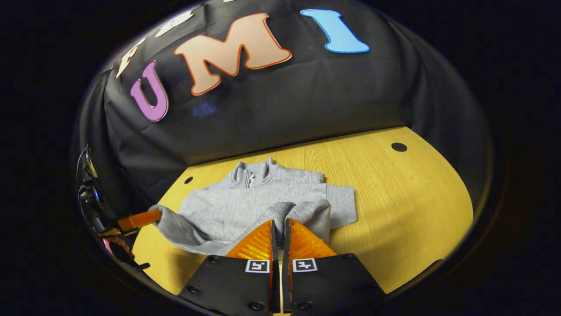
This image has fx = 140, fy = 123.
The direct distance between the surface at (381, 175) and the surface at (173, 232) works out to 50.6 cm.
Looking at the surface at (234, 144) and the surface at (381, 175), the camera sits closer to the surface at (381, 175).
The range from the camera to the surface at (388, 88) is 35.5 cm.
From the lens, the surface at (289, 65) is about 36.3 cm away.
